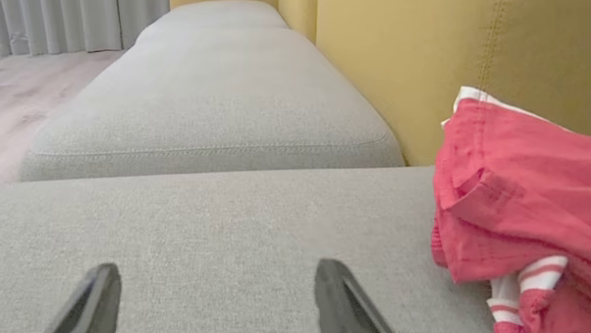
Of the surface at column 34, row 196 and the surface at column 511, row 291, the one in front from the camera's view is the surface at column 511, row 291.
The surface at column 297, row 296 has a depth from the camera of 10.7 inches.
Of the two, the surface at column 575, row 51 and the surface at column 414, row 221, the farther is the surface at column 575, row 51.
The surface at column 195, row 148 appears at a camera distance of 25.6 inches.
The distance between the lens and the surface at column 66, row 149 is 25.3 inches.
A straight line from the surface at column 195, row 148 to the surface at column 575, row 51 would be 17.5 inches long.
